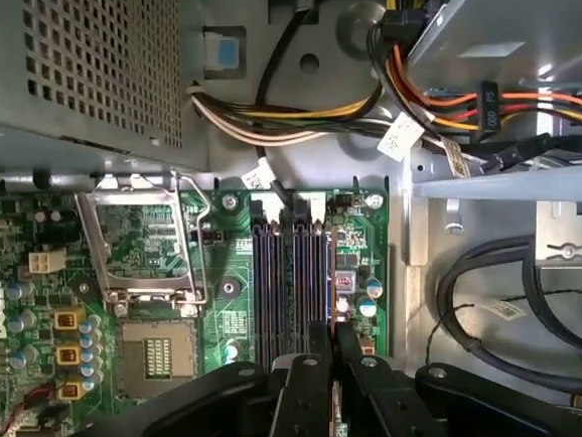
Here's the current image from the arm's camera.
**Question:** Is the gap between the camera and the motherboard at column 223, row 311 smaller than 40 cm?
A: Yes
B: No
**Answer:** A

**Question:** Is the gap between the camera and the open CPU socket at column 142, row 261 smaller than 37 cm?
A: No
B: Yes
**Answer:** B

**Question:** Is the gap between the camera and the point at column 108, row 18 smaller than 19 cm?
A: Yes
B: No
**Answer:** A

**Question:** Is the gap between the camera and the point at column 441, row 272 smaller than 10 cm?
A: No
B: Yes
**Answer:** A

